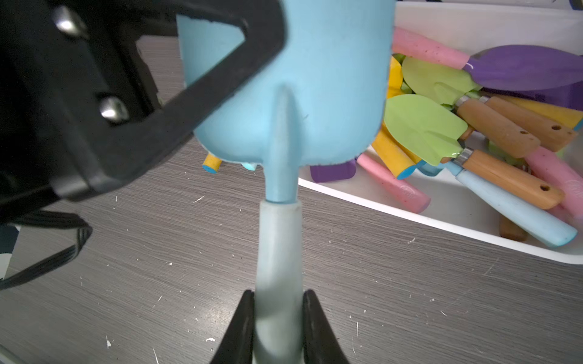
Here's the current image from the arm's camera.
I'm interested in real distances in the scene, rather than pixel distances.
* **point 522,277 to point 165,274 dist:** 518 mm
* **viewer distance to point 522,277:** 247 mm
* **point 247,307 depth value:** 81 mm
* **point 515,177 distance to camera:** 211 mm
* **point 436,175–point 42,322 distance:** 773 mm
